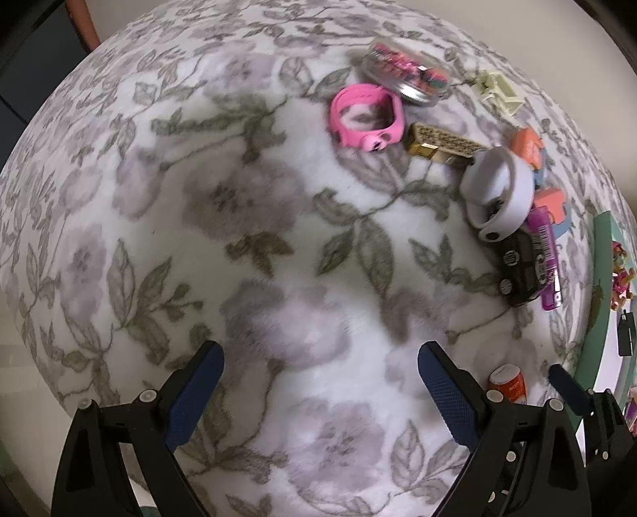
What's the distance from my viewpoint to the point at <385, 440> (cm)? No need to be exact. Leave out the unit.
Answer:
11
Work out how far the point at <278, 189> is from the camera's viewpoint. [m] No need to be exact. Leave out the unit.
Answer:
0.14
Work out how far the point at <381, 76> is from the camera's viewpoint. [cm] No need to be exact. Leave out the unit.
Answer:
14
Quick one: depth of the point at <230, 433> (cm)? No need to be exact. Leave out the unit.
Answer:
11
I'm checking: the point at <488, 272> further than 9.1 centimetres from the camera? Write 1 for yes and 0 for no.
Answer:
1
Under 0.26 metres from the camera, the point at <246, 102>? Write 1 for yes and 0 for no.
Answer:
1
